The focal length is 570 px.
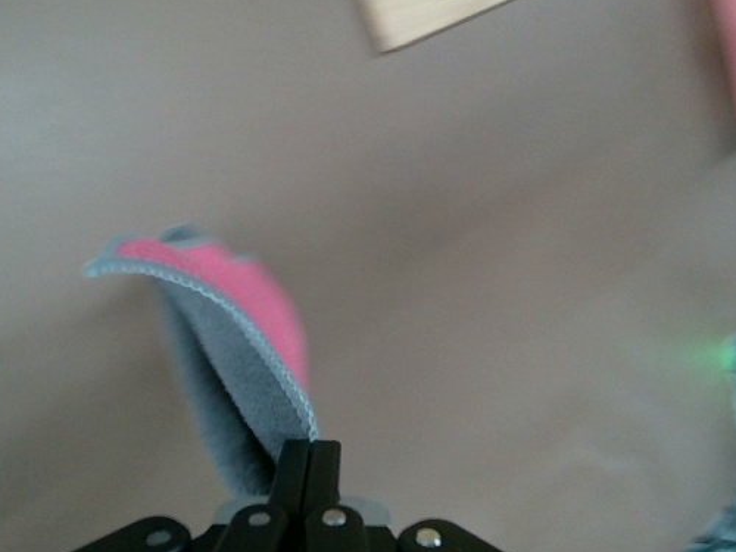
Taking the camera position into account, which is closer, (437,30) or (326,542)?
(326,542)

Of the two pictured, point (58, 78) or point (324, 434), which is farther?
point (324, 434)

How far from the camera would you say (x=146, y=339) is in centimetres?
50.1

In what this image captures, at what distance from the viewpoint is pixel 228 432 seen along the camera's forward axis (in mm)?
172

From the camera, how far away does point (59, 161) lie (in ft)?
1.482

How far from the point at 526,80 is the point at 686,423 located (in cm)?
58.6

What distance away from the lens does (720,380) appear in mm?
917

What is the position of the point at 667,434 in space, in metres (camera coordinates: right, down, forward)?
(0.446, 0.236, 0.869)

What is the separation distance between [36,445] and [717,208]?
36.51 inches

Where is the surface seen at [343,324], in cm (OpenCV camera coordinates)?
(-2.6, 5.0, 59.2)

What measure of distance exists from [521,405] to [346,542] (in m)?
0.652

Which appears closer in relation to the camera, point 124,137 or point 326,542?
point 326,542

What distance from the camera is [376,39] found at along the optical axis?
57.4 centimetres

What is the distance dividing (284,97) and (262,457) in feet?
1.418

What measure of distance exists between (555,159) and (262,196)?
37.6 cm

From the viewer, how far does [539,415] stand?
2.426ft

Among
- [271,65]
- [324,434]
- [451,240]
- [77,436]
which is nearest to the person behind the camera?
[77,436]

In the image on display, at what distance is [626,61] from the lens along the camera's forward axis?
74.3 cm

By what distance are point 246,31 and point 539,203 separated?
39.5cm

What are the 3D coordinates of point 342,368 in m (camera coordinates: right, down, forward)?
(-0.027, 0.096, 0.597)

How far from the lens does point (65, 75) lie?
446 mm

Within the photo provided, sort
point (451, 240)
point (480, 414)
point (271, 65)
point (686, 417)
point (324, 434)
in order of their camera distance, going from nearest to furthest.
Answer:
point (271, 65), point (324, 434), point (451, 240), point (480, 414), point (686, 417)

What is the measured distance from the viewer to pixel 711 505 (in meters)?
0.944
